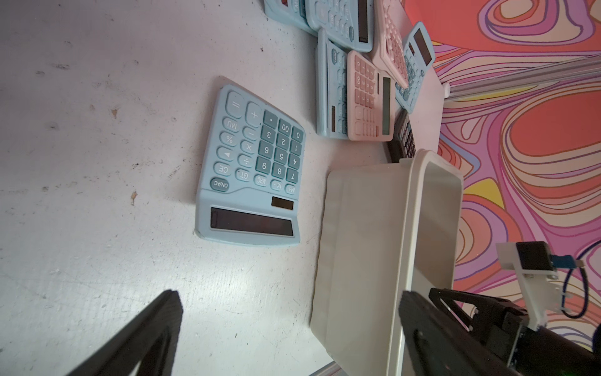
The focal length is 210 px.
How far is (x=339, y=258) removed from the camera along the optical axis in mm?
289

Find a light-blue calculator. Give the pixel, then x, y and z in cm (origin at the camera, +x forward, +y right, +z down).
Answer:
[251,163], at (21.8, -5.2, -2.1)

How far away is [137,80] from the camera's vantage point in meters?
0.168

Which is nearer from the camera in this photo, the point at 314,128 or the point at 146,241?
the point at 146,241

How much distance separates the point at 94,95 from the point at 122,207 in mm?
80

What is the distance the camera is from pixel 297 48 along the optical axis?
0.902 feet

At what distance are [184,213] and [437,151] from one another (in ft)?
2.815

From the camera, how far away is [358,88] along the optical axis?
31.4 cm

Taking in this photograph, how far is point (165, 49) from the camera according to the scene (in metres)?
0.179

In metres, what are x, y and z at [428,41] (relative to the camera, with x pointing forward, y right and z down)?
(0.480, 0.290, -0.306)

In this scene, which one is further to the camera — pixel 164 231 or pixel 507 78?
pixel 507 78

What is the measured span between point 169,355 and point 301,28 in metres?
0.303

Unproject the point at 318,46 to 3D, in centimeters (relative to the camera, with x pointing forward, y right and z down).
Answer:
(25.0, 2.0, -15.4)

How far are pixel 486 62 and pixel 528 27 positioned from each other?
0.403 ft

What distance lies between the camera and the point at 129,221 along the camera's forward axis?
0.563ft

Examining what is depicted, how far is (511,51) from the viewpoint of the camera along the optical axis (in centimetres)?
57.9

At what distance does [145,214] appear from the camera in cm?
17.9

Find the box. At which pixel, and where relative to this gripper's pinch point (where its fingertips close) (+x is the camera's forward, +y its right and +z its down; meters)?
(357, 243), offset (0.172, 0.071, 0.019)
